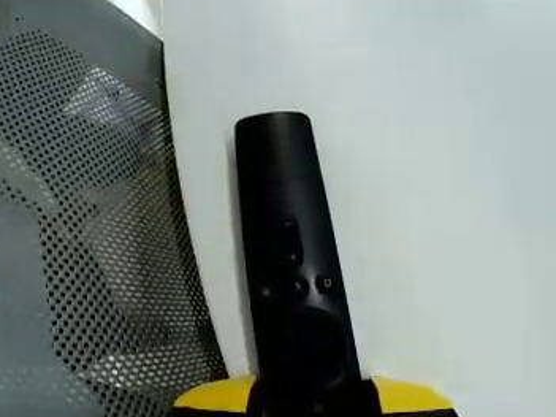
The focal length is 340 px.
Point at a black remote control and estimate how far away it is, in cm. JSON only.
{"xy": [314, 394], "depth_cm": 11.3}
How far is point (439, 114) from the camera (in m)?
0.17
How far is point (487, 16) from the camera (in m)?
0.21
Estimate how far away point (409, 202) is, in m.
0.16
